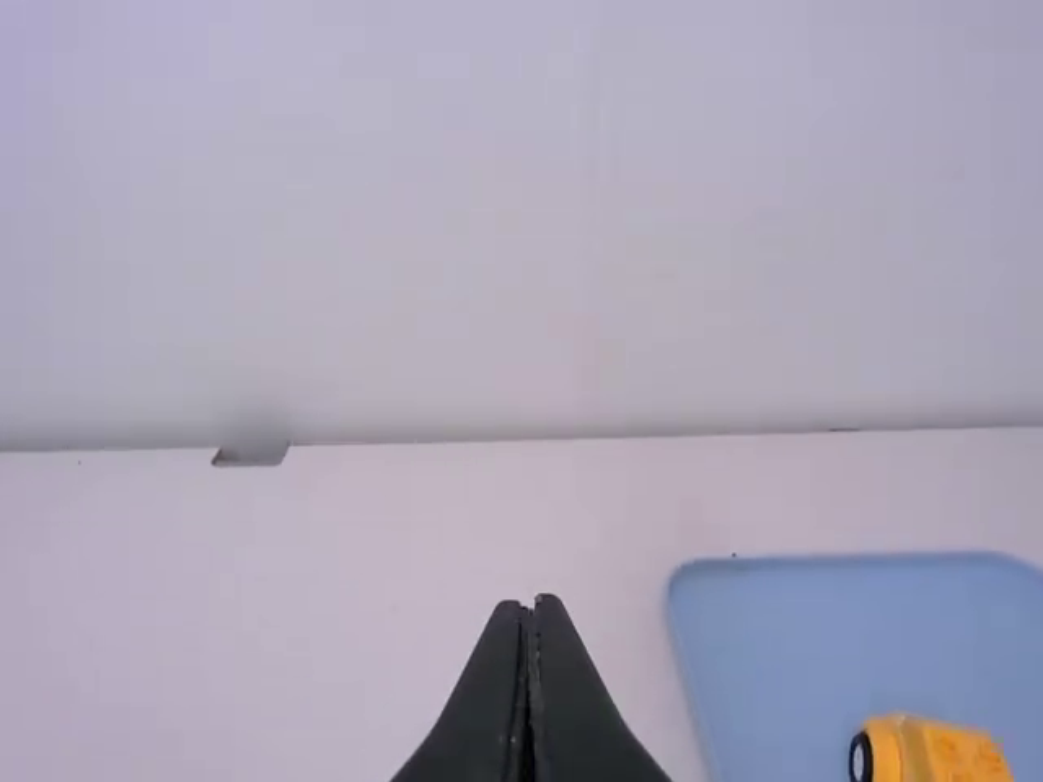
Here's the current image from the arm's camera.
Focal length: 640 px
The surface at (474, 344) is 0.092 m above the table.
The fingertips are 0.263 m off the table.
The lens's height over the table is 0.341 m.
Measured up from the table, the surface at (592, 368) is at 0.065 m.
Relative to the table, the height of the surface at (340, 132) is 0.274 m.
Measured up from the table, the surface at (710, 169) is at 0.243 m.
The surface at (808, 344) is 0.087 m above the table.
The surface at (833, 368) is 0.062 m above the table.
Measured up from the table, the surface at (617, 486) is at 0.000 m.
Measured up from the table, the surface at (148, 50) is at 0.332 m.
